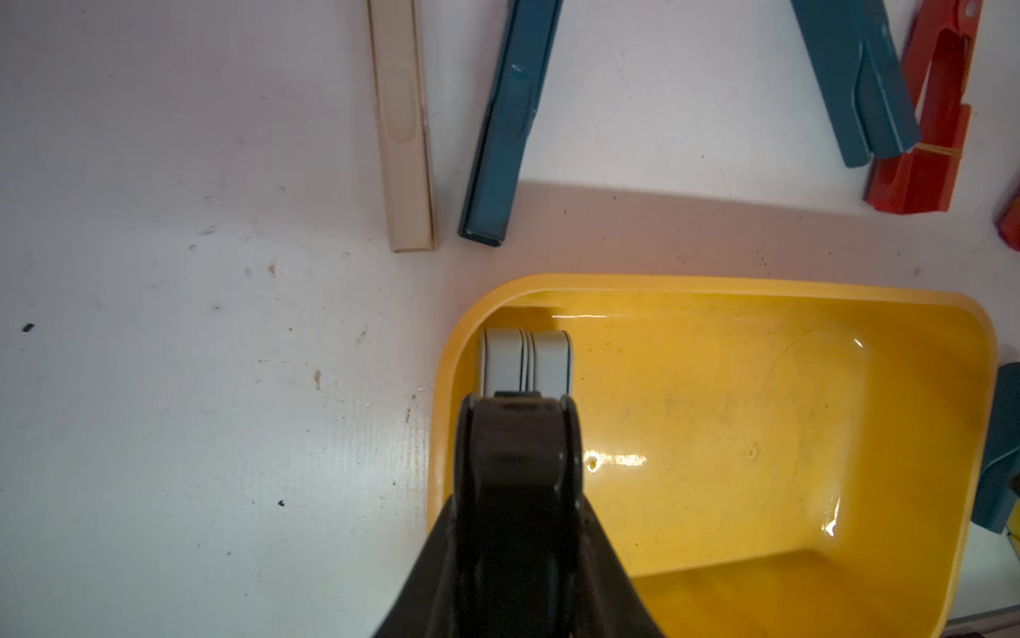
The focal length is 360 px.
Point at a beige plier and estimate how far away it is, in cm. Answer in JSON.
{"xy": [402, 120], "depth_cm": 17.3}
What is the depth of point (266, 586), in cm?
21.7
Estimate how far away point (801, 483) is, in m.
0.293
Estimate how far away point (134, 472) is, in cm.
19.6
